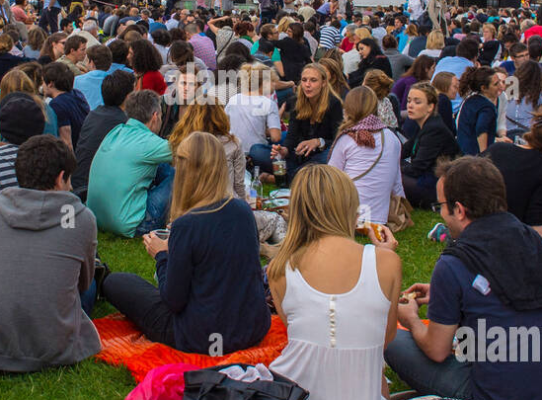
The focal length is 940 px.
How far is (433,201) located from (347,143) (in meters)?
1.44

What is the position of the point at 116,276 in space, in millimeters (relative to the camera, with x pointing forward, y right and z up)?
(5255, -858, -421)

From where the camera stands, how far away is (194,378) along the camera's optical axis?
13.1 ft

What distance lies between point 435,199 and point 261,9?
51.2ft

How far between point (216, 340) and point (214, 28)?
908cm

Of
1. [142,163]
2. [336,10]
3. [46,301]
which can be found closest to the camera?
[46,301]

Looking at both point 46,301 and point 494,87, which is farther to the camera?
point 494,87

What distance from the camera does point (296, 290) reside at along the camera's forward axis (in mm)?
3807

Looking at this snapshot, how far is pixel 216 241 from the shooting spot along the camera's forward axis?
4.48 meters

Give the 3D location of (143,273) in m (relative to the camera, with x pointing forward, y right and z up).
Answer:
(6.26, -0.84, -0.48)

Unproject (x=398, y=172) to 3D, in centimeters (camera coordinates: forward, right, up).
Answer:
(719, 96, 21)

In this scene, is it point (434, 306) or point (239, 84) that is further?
point (239, 84)

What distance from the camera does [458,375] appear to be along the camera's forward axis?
13.4ft

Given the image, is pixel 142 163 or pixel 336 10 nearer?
pixel 142 163

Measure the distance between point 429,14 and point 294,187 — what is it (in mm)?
18586

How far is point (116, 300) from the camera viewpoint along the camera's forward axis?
5209 millimetres

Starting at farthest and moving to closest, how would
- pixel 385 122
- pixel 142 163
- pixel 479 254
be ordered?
1. pixel 385 122
2. pixel 142 163
3. pixel 479 254

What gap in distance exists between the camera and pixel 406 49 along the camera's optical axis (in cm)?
1413

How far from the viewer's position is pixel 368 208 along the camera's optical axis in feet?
23.5

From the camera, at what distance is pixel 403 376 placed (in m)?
4.34

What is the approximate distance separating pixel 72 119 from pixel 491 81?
145 inches

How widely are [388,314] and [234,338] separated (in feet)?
3.67

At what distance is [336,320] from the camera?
375cm
